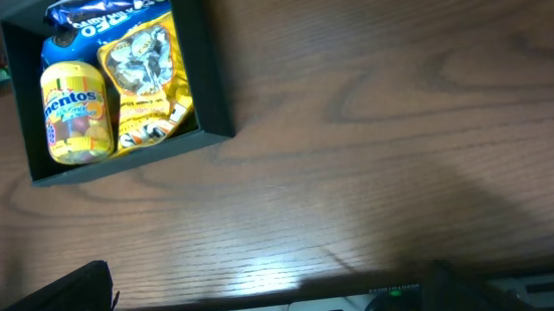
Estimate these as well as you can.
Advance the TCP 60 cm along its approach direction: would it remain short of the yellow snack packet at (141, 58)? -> No
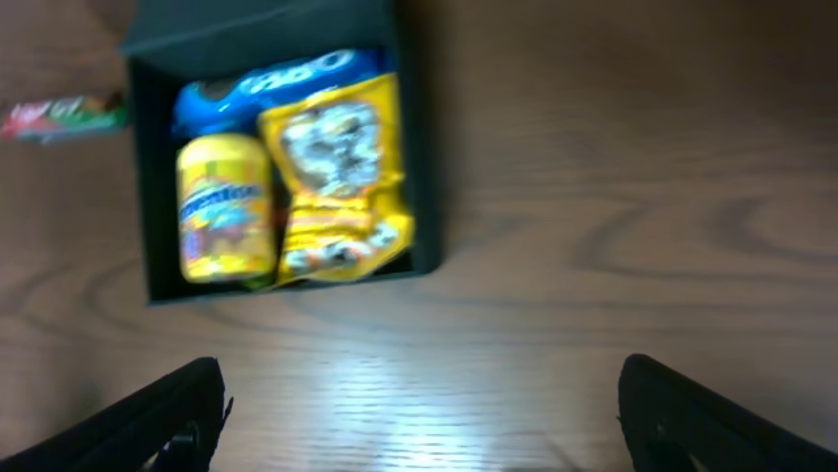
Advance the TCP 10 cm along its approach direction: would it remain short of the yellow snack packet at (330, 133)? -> Yes
